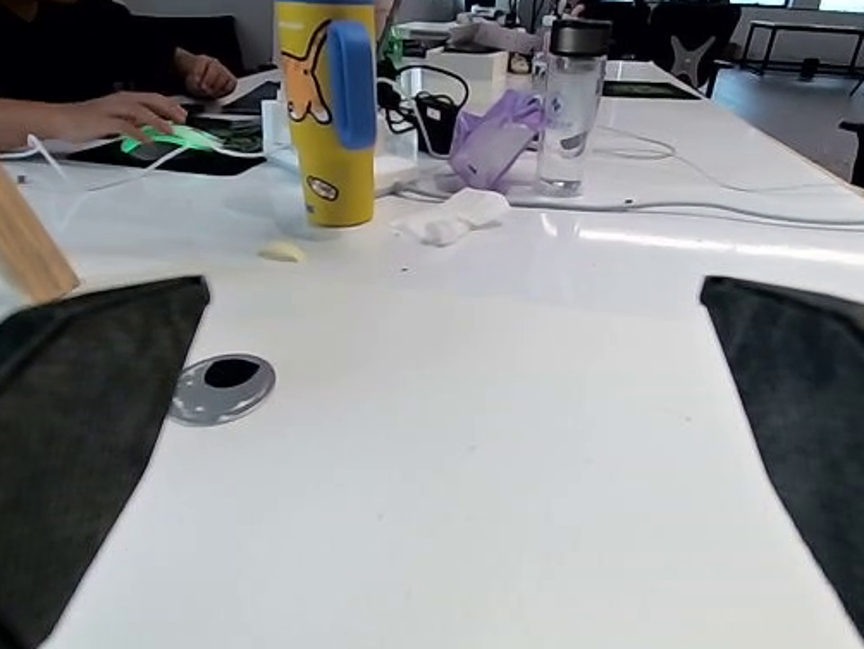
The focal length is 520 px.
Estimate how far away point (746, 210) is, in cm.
56.1
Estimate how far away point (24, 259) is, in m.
0.333
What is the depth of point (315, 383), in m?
0.298
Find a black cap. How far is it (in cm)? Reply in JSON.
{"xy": [577, 38], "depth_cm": 53.3}
